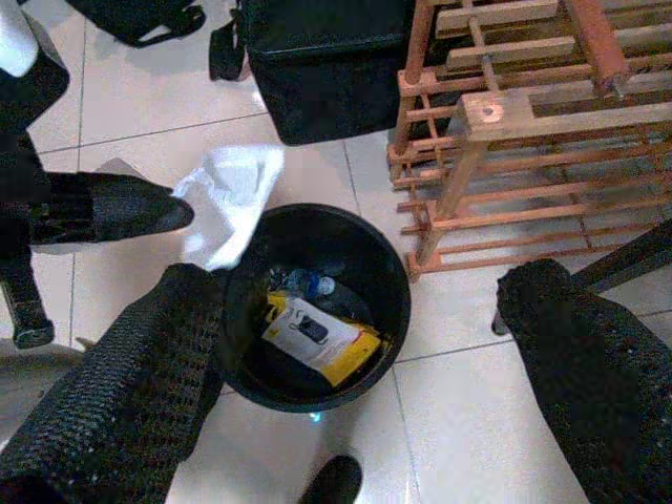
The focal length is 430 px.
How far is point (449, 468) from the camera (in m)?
0.624
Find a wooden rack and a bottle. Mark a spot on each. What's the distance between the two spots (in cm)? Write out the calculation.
Wooden rack: at (526, 95), depth ≈ 31.6 cm
Bottle: at (307, 284), depth ≈ 65.0 cm
Difference in the image plane ≈ 25.2 cm
Depth difference = 65.0 - 31.6 = 33.4 cm
Total distance = √(difference in the image plane² + depth difference²) = √(25.2² + 33.4²) = 41.8 cm
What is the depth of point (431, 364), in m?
0.670
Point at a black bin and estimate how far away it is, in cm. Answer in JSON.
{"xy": [355, 242], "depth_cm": 55.9}
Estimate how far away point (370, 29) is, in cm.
59.0
